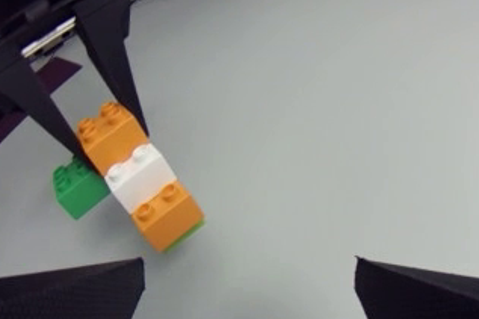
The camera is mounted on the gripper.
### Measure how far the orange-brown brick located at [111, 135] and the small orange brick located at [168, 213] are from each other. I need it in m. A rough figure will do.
about 0.05 m

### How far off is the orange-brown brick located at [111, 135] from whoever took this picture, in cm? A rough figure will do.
about 16 cm

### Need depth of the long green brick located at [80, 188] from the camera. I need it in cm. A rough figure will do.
about 18 cm

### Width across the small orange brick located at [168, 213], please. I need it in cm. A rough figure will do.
about 3 cm

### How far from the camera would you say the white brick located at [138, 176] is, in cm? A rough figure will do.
about 16 cm

